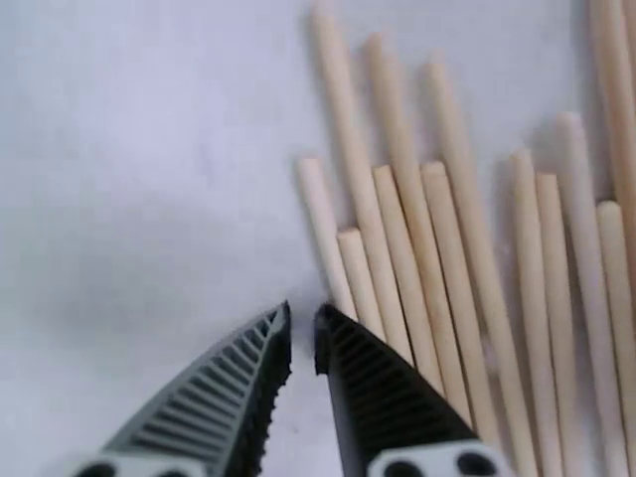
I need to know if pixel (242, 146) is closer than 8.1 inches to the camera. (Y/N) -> Y
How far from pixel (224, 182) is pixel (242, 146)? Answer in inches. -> 0.4 inches
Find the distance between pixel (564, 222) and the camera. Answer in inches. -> 4.3 inches
